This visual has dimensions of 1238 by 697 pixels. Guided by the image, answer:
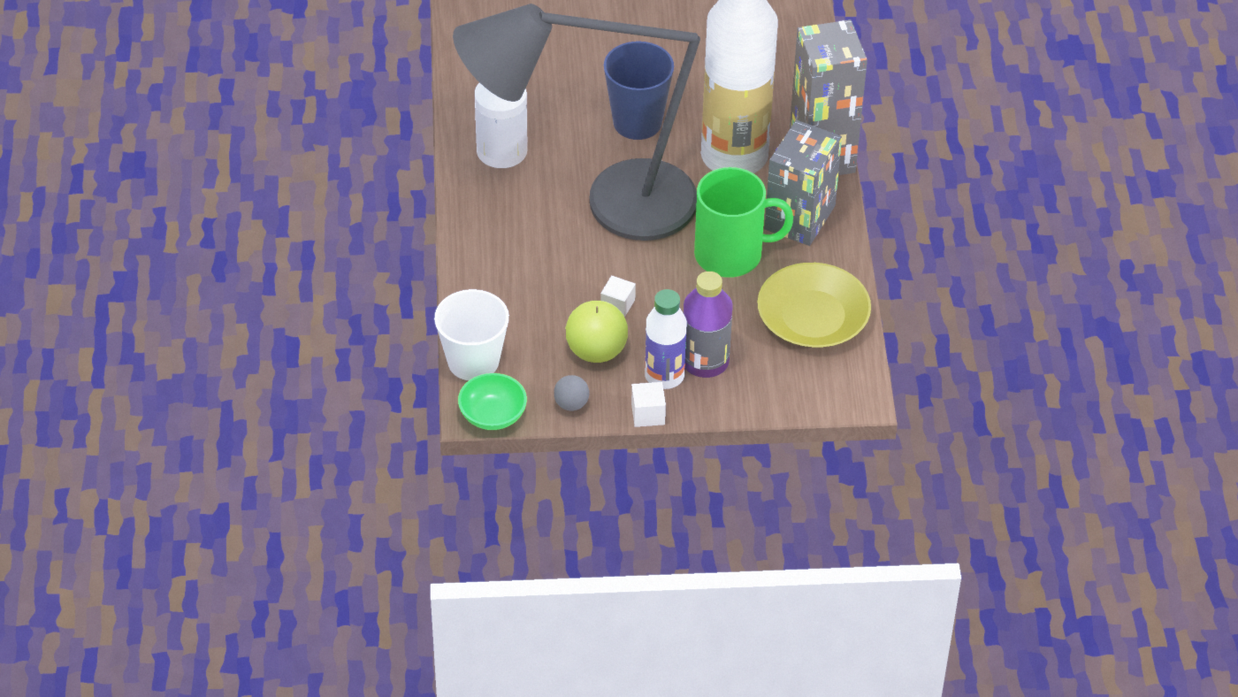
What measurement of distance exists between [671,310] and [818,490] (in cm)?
123.0

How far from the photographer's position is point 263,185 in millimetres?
5081

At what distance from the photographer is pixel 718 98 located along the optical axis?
371.9 cm

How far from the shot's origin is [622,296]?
11.916 ft

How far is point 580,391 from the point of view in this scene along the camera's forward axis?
352.6 cm

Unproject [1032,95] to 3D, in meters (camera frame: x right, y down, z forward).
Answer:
(0.735, -0.450, 5.250)

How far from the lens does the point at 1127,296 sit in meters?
4.936

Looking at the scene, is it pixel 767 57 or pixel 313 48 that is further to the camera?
pixel 313 48

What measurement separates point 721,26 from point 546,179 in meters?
0.328

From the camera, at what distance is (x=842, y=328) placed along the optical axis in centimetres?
363.6

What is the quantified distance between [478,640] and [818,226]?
2.685 ft

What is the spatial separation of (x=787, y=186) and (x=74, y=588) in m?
1.455

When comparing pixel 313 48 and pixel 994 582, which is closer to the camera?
pixel 994 582

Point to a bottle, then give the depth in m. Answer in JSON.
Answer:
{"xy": [707, 327], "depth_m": 3.521}

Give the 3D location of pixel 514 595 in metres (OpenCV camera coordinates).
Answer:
(-0.112, 0.264, 3.149)

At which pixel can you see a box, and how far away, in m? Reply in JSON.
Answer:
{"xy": [830, 84], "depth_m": 3.687}

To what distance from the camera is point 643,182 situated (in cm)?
378.0

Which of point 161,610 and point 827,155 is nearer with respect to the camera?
point 827,155

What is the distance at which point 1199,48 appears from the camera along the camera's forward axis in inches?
210.01
